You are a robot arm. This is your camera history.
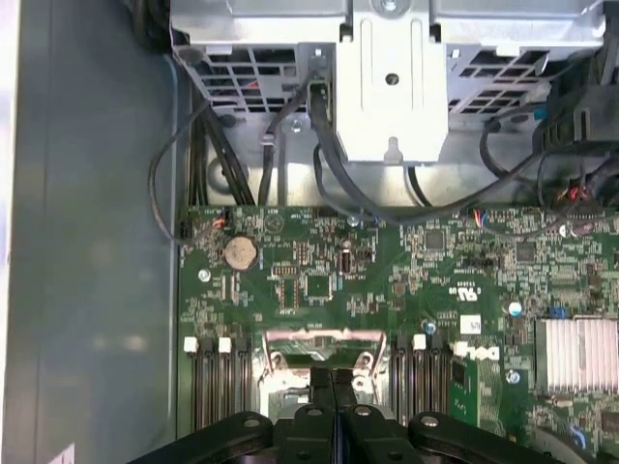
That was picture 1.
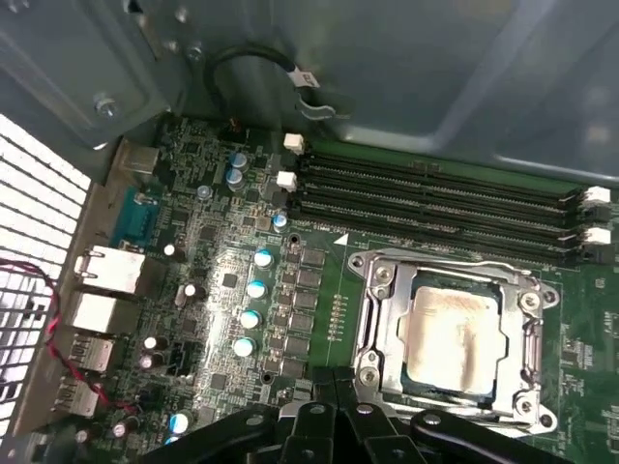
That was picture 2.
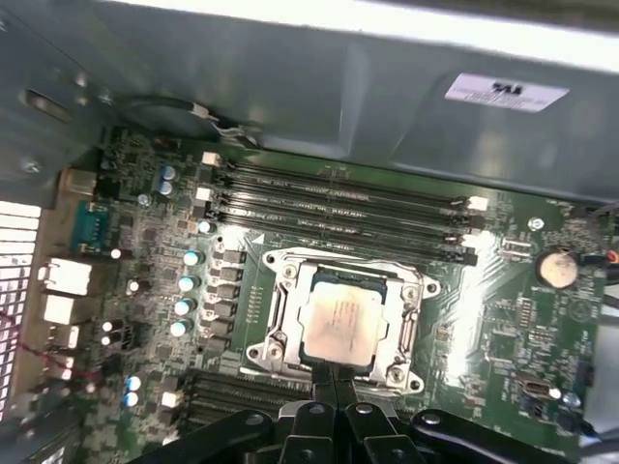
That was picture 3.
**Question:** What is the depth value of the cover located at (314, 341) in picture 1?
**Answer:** 9.5 inches.

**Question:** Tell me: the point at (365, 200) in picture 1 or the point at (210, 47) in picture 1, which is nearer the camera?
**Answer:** The point at (210, 47) in picture 1.

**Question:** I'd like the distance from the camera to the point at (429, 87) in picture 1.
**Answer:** 6.5 inches.

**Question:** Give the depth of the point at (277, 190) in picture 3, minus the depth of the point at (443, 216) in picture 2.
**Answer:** 1.3 inches.

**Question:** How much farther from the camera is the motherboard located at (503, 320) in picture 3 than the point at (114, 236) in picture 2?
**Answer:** 1.6 inches.

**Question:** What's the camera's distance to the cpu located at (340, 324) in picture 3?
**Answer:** 8.4 inches.

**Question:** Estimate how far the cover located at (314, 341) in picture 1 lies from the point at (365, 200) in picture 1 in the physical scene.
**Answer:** 3.8 inches.

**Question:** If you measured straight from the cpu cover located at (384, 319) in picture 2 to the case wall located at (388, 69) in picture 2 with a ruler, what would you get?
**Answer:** 4.2 inches.

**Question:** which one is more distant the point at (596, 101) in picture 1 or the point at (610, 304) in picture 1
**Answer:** The point at (610, 304) in picture 1.

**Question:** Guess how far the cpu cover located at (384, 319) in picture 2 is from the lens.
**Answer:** 6.9 inches.

